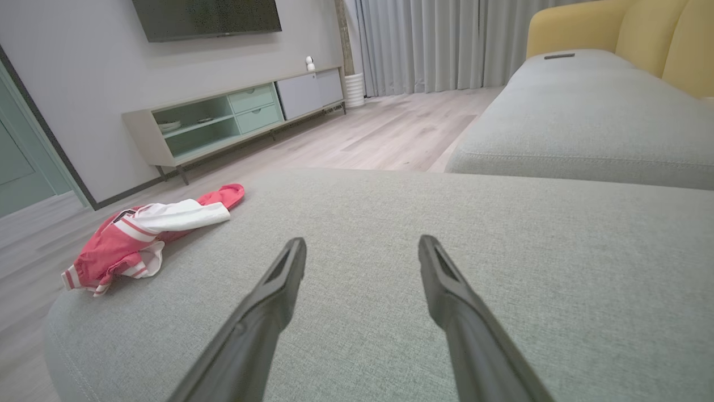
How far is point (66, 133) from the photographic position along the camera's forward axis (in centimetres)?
164.7

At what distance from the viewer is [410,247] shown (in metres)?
0.27

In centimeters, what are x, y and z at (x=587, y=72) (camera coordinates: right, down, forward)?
(90.5, -50.6, 109.7)

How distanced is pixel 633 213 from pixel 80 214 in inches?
102.00

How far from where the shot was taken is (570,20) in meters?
2.17

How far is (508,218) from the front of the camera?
11.29 inches

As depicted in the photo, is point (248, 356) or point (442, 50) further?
point (442, 50)

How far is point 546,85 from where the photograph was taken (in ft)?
3.17

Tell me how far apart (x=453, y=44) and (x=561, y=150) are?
3505 millimetres

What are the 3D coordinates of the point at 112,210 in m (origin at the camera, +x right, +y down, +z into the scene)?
(-1.566, 0.058, 1.748)

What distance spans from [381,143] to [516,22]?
238.2cm

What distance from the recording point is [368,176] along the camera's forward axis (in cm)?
49.2

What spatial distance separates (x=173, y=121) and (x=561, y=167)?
2.25 metres

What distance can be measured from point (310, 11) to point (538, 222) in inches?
144.07

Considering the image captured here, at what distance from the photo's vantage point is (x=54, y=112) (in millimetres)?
1597

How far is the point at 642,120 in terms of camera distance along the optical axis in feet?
1.80

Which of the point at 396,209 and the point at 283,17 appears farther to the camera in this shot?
the point at 283,17

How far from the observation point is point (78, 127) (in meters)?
1.70

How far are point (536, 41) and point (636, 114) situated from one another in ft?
7.61

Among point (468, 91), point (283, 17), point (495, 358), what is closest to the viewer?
point (495, 358)

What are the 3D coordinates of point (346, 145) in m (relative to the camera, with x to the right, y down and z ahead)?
(-0.081, -0.414, 2.147)

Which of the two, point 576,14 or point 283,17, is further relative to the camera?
point 283,17

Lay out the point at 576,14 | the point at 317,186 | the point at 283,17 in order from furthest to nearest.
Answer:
the point at 283,17, the point at 576,14, the point at 317,186
